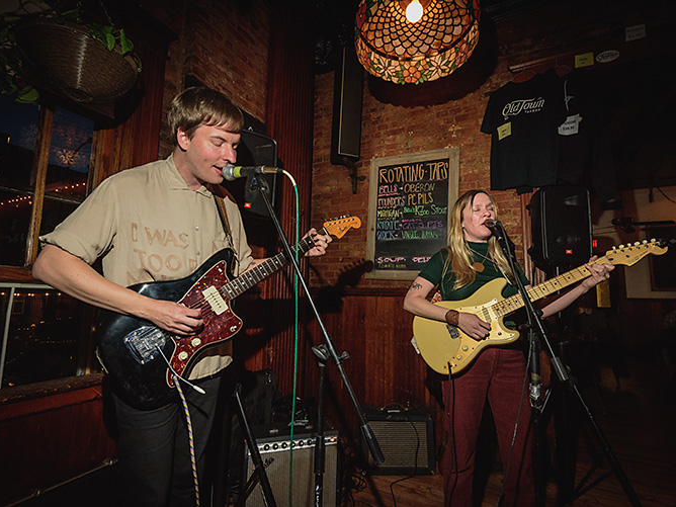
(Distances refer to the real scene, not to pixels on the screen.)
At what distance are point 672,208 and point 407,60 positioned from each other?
959 cm

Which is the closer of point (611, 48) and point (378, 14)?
point (378, 14)

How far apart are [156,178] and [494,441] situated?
10.6ft

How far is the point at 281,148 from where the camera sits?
11.9 ft

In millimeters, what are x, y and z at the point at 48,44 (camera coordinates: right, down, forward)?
(-1406, -1017, 1689)

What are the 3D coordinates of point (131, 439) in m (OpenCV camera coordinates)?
(-0.82, 0.74, 1.38)

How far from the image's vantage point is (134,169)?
1613mm

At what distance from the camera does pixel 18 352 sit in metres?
2.02

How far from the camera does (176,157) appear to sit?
1.75 meters

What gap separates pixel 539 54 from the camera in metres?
3.28

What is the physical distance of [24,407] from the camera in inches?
74.4

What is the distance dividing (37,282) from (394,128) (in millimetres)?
3422

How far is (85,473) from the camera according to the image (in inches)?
81.4

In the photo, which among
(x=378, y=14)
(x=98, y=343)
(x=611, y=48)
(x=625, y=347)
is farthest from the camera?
(x=625, y=347)

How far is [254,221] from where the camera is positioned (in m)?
3.03

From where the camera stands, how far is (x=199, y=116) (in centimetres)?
162

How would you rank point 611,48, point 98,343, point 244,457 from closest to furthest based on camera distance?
point 98,343 → point 244,457 → point 611,48

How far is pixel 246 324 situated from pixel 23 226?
1.66m

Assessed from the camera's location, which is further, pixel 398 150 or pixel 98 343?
pixel 398 150

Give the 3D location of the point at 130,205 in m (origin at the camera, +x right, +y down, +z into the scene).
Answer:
(-0.90, -0.21, 1.50)

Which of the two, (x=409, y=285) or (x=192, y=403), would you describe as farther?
(x=409, y=285)

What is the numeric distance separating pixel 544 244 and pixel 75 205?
334 centimetres

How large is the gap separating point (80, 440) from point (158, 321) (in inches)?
54.0
